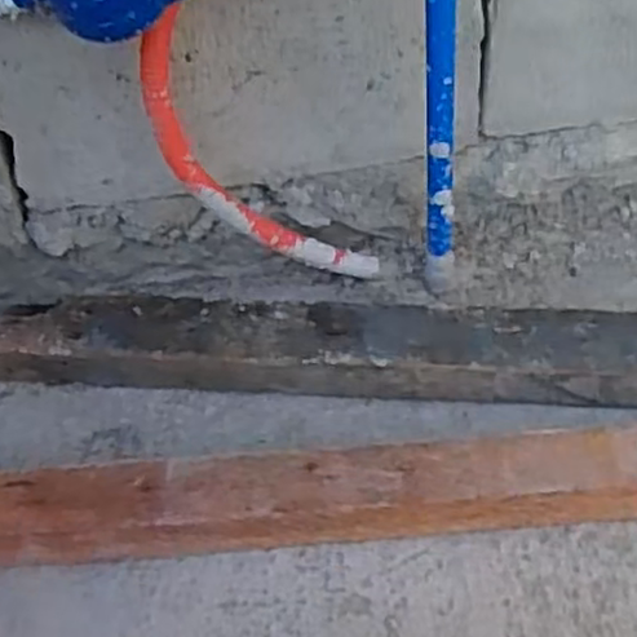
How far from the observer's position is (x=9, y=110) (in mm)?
682

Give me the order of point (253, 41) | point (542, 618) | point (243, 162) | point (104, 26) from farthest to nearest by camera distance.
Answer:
1. point (243, 162)
2. point (253, 41)
3. point (542, 618)
4. point (104, 26)

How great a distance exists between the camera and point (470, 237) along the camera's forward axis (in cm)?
79.8

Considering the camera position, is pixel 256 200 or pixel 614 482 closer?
pixel 614 482

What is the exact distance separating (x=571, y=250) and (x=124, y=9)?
44.8 cm

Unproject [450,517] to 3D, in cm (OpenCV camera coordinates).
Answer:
(8.9, 13.4, 61.6)

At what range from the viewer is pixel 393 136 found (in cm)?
74.5

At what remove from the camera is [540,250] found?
79.1cm

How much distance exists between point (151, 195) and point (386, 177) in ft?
0.673

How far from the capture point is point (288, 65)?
0.685 meters

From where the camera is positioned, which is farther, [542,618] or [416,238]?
[416,238]

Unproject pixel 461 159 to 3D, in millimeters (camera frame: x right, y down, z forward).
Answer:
(125, -139, 776)

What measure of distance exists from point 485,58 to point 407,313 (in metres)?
0.215

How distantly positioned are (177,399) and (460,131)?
329 mm

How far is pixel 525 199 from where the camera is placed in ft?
2.663

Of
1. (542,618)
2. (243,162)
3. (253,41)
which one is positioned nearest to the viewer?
(542,618)

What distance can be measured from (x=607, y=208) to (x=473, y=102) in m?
0.167

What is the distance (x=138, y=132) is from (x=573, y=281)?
38.9 cm

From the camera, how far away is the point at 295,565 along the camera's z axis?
63.4 cm

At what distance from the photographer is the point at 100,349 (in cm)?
71.8

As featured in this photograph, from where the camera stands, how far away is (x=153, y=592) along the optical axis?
0.632 metres

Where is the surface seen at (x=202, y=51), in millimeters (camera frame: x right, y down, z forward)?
(-89, -204, 667)

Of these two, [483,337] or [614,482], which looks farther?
[483,337]
